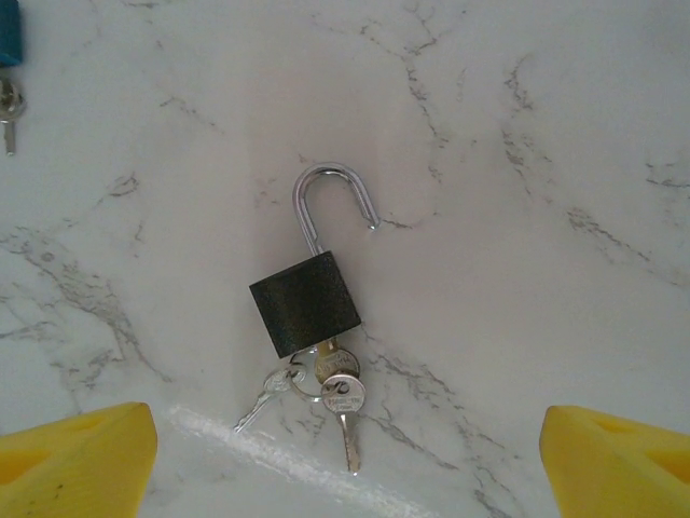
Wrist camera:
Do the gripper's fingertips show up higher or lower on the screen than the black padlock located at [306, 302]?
lower
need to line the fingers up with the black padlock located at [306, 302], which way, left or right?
left
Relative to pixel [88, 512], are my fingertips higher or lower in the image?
higher
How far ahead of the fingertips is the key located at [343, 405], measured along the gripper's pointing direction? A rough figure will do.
2 in
